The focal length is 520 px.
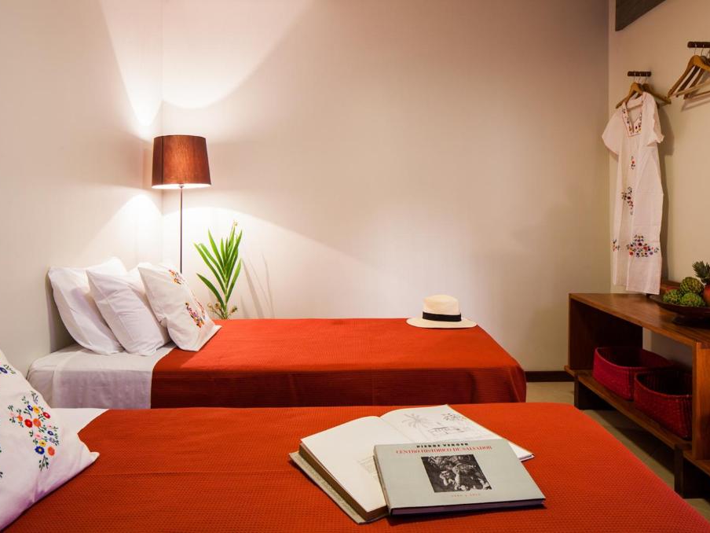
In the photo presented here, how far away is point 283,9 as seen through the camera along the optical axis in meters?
3.69

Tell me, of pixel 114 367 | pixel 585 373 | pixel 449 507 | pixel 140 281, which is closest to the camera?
pixel 449 507

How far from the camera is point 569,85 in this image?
3.75 metres

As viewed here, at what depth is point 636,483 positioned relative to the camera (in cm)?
114

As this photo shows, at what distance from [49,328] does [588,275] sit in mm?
3445

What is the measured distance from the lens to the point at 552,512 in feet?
3.36

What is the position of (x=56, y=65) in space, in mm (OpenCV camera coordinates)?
(-1333, -897, 2310)

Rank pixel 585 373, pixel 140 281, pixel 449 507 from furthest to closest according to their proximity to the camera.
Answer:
pixel 585 373, pixel 140 281, pixel 449 507

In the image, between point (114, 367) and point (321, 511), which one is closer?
point (321, 511)

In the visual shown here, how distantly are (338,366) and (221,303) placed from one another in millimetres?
1775

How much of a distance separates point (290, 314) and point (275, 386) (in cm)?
174

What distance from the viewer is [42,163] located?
2.21m

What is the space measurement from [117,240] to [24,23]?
123 centimetres

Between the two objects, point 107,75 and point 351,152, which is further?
point 351,152

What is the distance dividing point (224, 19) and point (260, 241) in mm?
1606

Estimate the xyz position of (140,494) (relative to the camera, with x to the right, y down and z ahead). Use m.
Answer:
(-0.46, 0.49, 1.10)

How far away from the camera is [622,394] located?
9.06 feet

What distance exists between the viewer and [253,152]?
3.74 metres

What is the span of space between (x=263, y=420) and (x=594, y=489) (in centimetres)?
88

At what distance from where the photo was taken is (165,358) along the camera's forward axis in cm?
225

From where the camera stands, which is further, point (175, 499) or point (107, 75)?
point (107, 75)

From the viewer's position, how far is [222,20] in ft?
12.1

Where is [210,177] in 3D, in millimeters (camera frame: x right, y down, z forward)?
(-992, -610, 3542)
